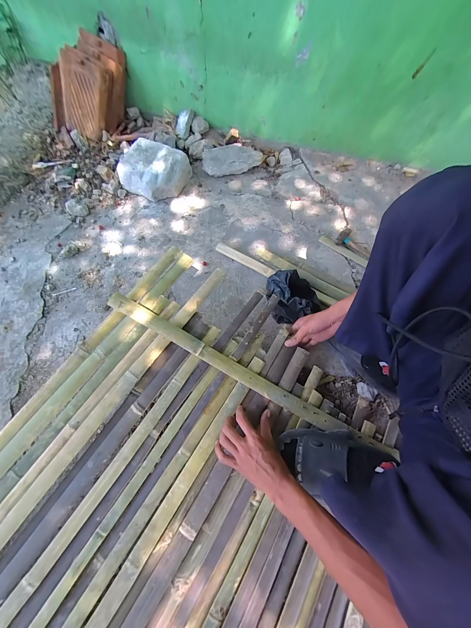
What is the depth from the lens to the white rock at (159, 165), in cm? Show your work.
Opposite edges: (120, 157), (187, 183)
Physical size across the view ~ 28.6 cm
Size in the image = sqrt((187 - 120)**2 + (183 - 157)**2) = 72 px
Focal length ~ 230 px
Depth = focal length * physical size / size in the image = 230 * 28.6 / 72 = 91.4 cm
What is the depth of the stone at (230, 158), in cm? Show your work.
Opposite edges: (202, 166), (262, 154)
Physical size across the view ~ 25.2 cm
Size in the image = sqrt((262 - 202)**2 + (166 - 154)**2) = 61 px
Depth = focal length * physical size / size in the image = 230 * 25.2 / 61 = 95.0 cm
